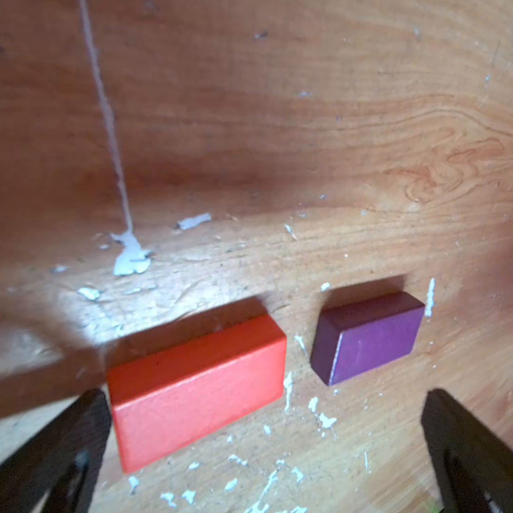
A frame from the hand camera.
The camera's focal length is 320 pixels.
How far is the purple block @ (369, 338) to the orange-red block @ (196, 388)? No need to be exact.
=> approx. 8 centimetres
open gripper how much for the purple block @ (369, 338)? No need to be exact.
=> approx. 3 centimetres
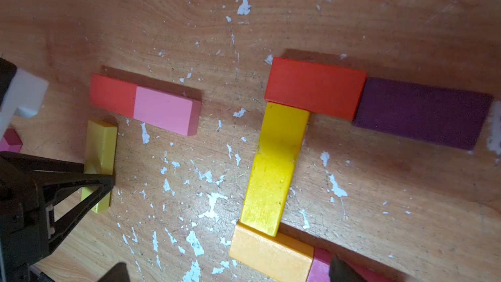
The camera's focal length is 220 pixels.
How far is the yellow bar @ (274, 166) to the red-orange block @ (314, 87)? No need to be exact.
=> approx. 6 centimetres
